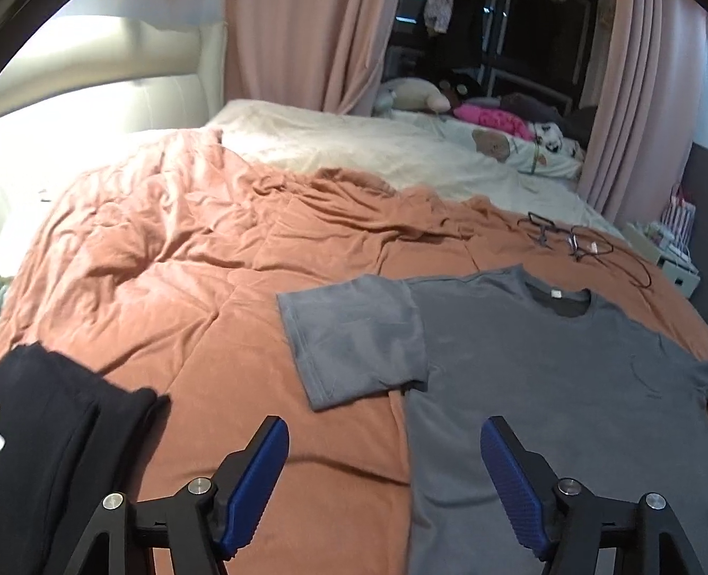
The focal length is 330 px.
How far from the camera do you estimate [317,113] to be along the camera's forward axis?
44.92 inches

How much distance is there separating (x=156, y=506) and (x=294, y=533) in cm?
19.2

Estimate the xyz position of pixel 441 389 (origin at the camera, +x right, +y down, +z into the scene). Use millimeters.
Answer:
(93, 108, 326)

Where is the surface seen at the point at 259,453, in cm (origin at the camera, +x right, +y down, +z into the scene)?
(-2.9, 4.8, 8.3)

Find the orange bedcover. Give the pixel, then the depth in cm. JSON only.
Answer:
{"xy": [177, 262], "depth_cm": 52.0}

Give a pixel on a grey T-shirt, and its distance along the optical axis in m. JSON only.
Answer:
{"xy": [554, 389], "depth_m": 0.334}

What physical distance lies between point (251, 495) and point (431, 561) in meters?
0.200

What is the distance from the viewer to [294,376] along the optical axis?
1.102 ft

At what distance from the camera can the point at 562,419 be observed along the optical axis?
29.5 cm

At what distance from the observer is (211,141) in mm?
742

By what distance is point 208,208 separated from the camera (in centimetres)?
60.6

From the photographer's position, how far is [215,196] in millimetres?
650

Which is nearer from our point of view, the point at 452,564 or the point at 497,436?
the point at 497,436

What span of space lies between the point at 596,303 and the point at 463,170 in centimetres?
60.9

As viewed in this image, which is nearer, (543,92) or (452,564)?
(452,564)

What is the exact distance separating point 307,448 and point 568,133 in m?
2.030

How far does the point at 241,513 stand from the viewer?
0.204 ft

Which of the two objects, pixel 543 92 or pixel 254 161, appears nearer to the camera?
pixel 254 161

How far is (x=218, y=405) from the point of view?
0.961 ft

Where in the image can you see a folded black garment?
(34,474)
